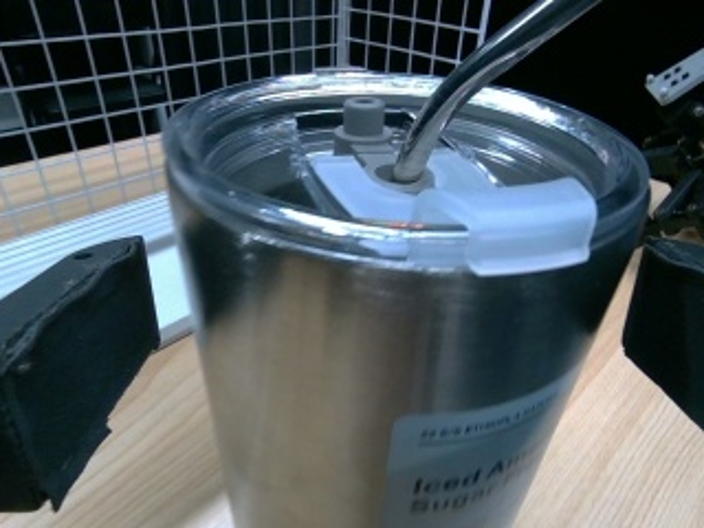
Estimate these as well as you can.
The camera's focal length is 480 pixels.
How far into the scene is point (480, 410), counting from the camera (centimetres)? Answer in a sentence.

From the viewpoint of this photo, point (480, 410) is 7.3 cm away.

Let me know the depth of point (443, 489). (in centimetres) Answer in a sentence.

Relative to the camera, point (443, 489) sits at a depth of 8.3 cm.

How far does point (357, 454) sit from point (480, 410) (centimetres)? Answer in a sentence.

The distance of point (480, 410) from point (357, 454) is about 2.2 cm.

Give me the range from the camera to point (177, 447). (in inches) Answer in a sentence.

From where the picture was taken, point (177, 447) is about 8.6 in away.

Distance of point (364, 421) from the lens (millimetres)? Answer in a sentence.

The estimated depth of point (364, 421) from the camera is 74 mm.

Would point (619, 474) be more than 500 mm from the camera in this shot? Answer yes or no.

no

